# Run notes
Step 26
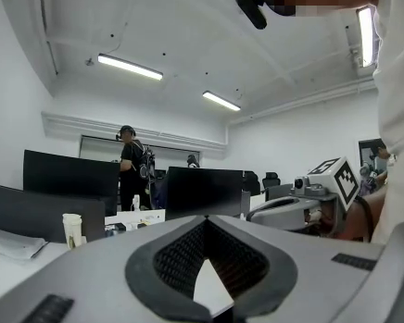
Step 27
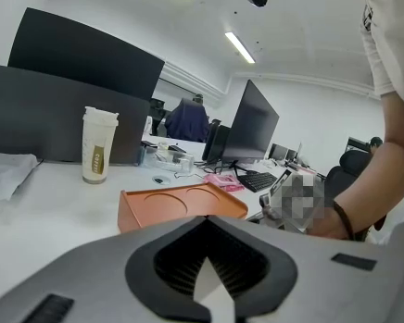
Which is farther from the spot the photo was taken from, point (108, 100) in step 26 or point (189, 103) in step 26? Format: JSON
{"estimate": "point (189, 103) in step 26"}
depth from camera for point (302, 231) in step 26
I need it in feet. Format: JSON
{"estimate_ft": 0.6}
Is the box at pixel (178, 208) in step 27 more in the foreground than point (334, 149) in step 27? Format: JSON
{"estimate": true}
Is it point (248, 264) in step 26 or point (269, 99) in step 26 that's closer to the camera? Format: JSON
{"estimate": "point (248, 264) in step 26"}
